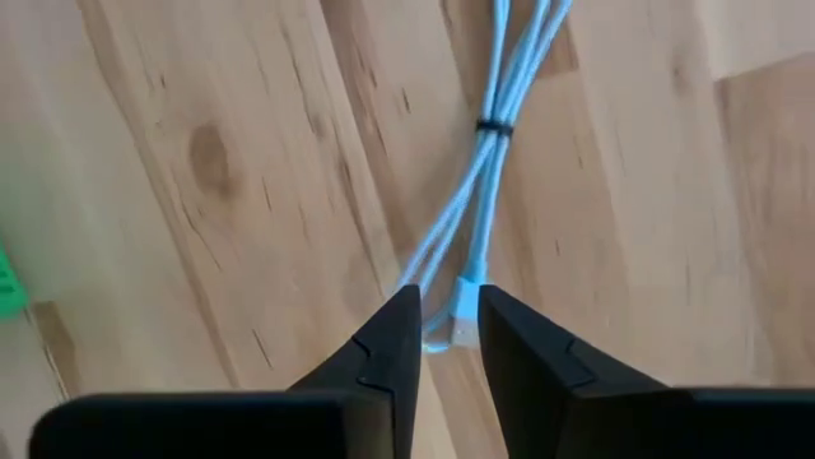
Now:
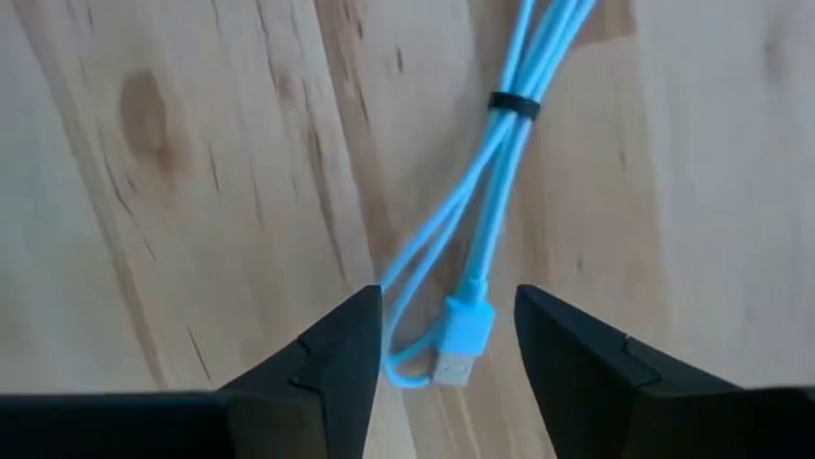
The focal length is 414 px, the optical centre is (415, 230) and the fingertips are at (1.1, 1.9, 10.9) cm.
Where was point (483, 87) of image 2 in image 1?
[470, 115]
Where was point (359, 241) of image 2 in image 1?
[384, 243]
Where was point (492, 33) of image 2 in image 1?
[473, 74]
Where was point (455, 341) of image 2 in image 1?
[466, 309]
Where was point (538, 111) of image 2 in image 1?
[513, 131]
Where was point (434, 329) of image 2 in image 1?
[449, 303]
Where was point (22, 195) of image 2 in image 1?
[112, 231]
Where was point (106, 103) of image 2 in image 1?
[178, 151]
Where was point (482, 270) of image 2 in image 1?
[482, 254]
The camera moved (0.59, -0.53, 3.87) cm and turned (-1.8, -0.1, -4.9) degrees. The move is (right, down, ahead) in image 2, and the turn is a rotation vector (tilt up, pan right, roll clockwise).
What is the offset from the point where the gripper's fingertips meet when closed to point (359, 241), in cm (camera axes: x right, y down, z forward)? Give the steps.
Match in image 1: (384, 243)
Lens distortion: small
With the camera's turn undone = (384, 243) rotated by (1.8, 0.1, 4.9) degrees = (384, 227)
Disparity in x = 384 − 359 = 25 px
Pixels from centre = 384 − 415 = -31 px
Depth = (focal length × move right − pixels from centre × move ahead) ÷ disparity = (414 × 0.59 − (-31) × 3.87) ÷ 25 = (244.26 − (-119.97)) ÷ 25 = 364.23 ÷ 25 = 14.6 cm
Right of the camera = (x − centre x) × depth ÷ focal length = (359 − 415) × 14.6 ÷ 414 = -2.0 cm
Down from the camera = (y − centre y) × depth ÷ focal length = (241 − 230) × 14.6 ÷ 414 = 0.4 cm
From the fingertips = (right, down, depth) − fingertips = (-2.0, 0.4, 14.6) − (1.1, 1.9, 10.9) = (-3.1, -1.5, 3.7) cm
Between the fingers? no
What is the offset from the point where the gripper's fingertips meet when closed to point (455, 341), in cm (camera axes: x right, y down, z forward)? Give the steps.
Match in image 1: (466, 309)
Lens distortion: small
With the camera's turn undone = (466, 309) rotated by (1.8, 0.1, 4.9) degrees = (460, 300)
Disparity in y = 300 − 341 = -41 px
Pixels from centre = 300 − 230 = 70 px
Depth = (focal length × move down − pixels from centre × move ahead) ÷ disparity = (414 × (-0.53) − 70 × 3.87) ÷ (-41) = (-219.42 − 270.9) ÷ (-41) = -490.32 ÷ (-41) = 12.0 cm
Right of the camera = (x − centre x) × depth ÷ focal length = (455 − 415) × 12.0 ÷ 414 = 1.2 cm
Down from the camera = (y − centre y) × depth ÷ focal length = (341 − 230) × 12.0 ÷ 414 = 3.2 cm
From the fingertips = (right, down, depth) − fingertips = (1.2, 3.2, 12.0) − (1.1, 1.9, 10.9) = (0.1, 1.3, 1.1) cm
Between the fingers? maybe
